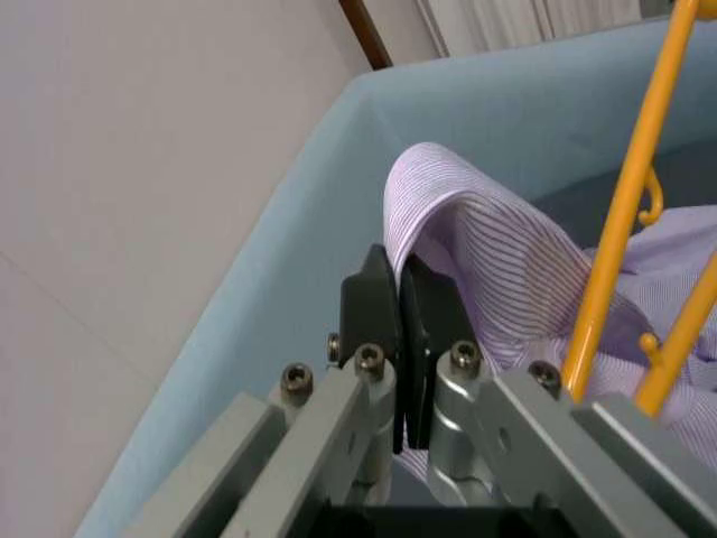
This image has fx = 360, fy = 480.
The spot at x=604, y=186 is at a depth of 662 millimetres.
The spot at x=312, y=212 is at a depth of 659 millimetres.
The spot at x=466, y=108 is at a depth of 717 millimetres.
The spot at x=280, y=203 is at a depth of 652 millimetres.
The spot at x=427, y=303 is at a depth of 111 millimetres.
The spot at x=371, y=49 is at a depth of 875 millimetres.
